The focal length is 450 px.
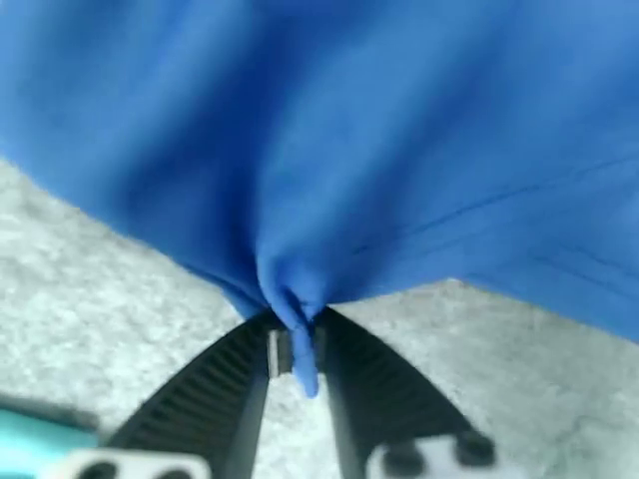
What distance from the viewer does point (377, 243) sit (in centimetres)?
12.1

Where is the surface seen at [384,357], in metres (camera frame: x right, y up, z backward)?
(0.015, -0.028, -0.106)

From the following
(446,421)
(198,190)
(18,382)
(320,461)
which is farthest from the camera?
(320,461)

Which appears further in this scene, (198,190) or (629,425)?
(629,425)

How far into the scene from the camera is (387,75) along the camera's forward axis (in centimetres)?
10.5

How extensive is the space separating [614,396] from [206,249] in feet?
0.473

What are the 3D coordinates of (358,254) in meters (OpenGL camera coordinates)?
(0.011, -0.004, -0.121)

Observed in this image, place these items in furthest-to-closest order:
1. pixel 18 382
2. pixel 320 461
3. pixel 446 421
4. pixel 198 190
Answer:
1. pixel 320 461
2. pixel 18 382
3. pixel 198 190
4. pixel 446 421

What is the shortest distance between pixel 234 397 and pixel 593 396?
127mm

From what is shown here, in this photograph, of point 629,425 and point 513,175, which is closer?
point 513,175

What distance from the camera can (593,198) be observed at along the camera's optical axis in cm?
11.7

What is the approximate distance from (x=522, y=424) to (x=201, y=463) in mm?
125

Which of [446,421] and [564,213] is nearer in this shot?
[446,421]

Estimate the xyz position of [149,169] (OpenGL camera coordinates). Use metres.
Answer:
(-0.039, 0.016, -0.103)

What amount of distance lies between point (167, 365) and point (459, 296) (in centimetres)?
8.8

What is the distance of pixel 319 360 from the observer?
114mm

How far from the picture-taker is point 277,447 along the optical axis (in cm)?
15.4

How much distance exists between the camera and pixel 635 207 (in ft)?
0.383

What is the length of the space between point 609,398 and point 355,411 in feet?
0.371

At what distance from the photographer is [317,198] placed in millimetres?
113

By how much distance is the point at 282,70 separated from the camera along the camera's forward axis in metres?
0.103

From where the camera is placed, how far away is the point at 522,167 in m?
0.117

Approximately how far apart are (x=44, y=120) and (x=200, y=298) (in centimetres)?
5.5
